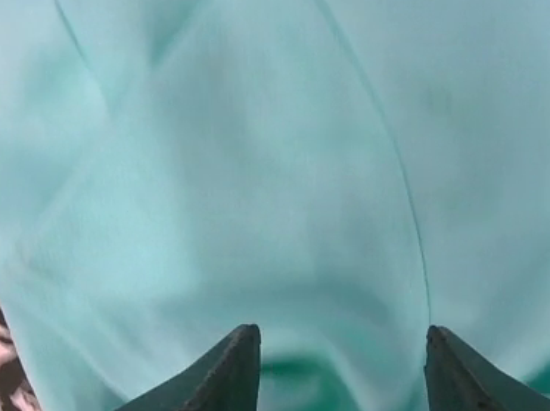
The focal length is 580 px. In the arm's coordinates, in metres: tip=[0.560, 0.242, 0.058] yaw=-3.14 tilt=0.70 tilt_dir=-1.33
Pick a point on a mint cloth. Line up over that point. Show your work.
Mint cloth: pixel (345, 128)
Going straight down, the gripper lands at: (364, 301)
Error right in the picture ≈ -0.005 m
Error up in the picture ≈ 0.054 m
Picture right, in the arm's axes = (cos(yaw), sin(yaw)) = (cos(-3.14), sin(-3.14)) = (-1.000, -0.002)
Picture up, in the arm's axes = (-sin(yaw), cos(yaw)) = (0.002, -1.000)
Move = error right × picture right + error up × picture up = -0.005 × (-1.000, -0.002) + 0.054 × (0.002, -1.000) = (0.005, -0.054) m
Target = tip + move = (0.560, 0.242) + (0.005, -0.054) = (0.565, 0.188) m
Distance to move = √(0.005² + (-0.054)²) = 0.054 m
Already lined up (within 0.02 m)? 0.054 ≥ 0.02, so no
